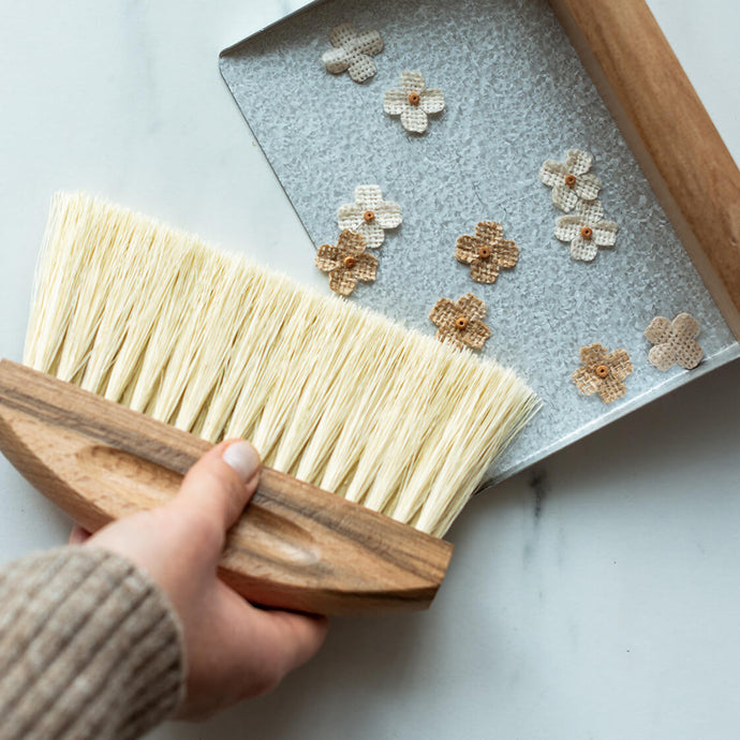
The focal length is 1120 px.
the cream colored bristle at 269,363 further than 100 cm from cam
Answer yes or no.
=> No.
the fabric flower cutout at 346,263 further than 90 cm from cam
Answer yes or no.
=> No.
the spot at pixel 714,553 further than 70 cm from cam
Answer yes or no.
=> No.
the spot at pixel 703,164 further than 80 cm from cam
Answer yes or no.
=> No.
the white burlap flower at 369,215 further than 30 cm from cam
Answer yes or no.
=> Yes.
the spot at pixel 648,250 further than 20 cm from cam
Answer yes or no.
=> Yes.
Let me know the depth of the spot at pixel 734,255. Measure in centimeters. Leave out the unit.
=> 39.4
